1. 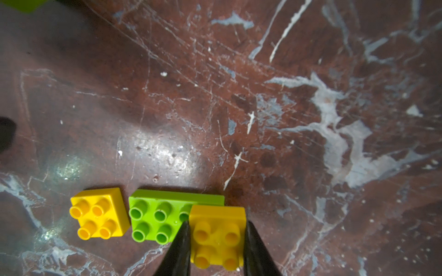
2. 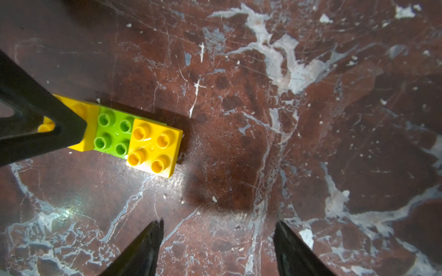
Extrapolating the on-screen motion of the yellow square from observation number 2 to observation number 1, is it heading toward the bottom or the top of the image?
The bottom

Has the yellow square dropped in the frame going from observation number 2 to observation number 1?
Yes

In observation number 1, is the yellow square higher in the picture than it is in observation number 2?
No

